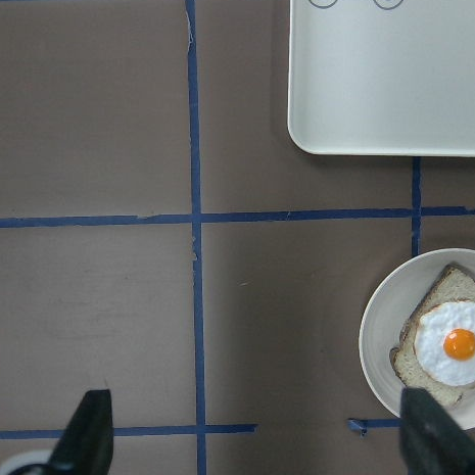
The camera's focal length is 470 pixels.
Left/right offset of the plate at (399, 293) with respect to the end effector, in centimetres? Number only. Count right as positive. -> 18.8
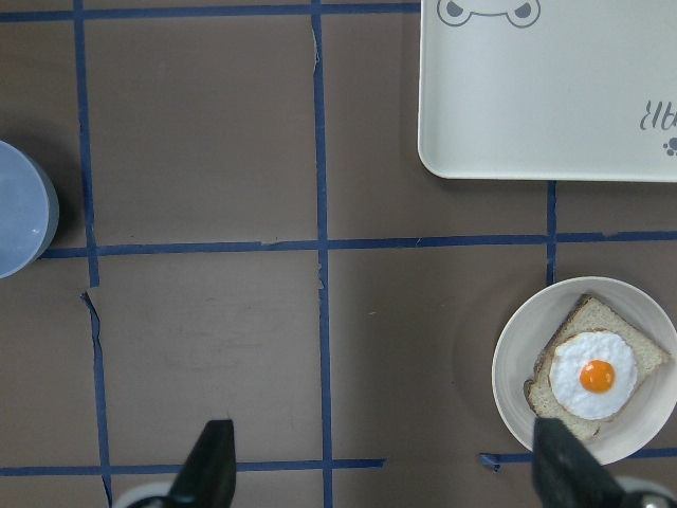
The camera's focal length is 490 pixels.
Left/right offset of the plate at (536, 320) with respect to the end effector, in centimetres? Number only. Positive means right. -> 19.0
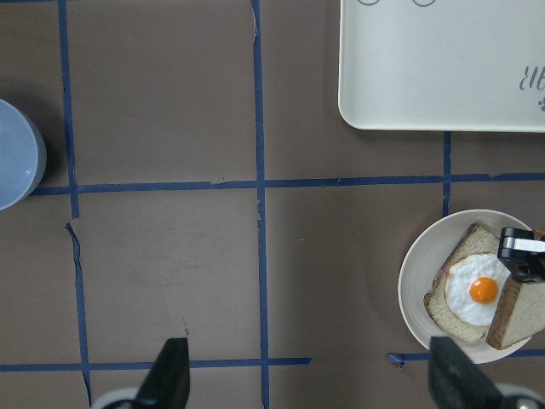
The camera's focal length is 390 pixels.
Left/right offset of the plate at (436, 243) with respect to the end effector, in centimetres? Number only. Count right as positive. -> 19.5
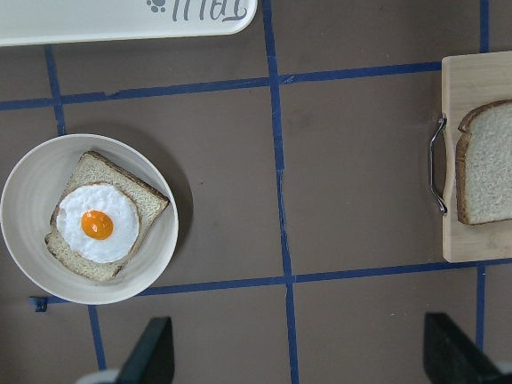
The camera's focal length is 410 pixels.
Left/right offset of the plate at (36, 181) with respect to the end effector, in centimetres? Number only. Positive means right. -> -27.4
